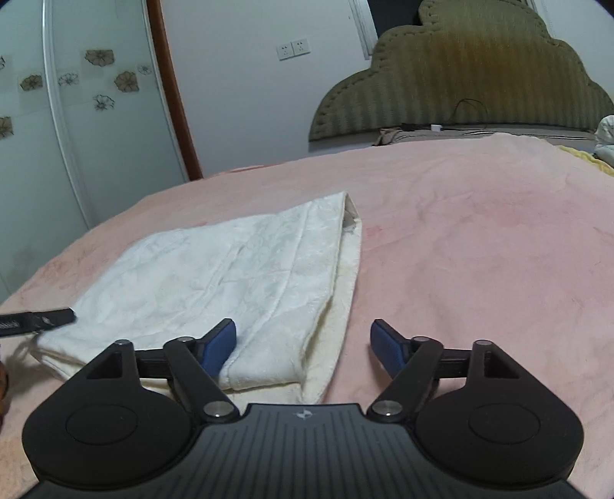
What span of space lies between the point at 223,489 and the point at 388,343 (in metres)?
0.089

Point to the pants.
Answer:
(215,280)

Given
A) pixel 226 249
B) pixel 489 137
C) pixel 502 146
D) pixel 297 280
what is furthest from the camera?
pixel 489 137

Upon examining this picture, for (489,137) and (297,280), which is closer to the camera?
(297,280)

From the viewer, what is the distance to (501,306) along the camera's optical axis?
0.525 ft

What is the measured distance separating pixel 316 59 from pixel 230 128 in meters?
0.625

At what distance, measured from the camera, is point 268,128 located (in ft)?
4.743

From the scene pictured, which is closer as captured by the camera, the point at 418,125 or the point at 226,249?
the point at 226,249

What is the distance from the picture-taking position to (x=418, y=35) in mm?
1002

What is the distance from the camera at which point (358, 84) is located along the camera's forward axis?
1.213 m

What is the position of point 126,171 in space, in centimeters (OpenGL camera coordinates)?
(-88.3, 43.5, -115.3)

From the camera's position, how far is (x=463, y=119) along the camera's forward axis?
116.4cm

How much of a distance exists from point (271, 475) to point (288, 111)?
1578mm

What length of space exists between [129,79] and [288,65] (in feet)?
2.843

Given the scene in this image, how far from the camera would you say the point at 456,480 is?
1.37 inches

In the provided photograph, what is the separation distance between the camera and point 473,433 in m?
0.044

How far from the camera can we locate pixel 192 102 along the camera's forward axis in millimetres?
1436

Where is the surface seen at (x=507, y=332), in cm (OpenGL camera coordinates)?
(12.0, -4.3, -13.8)
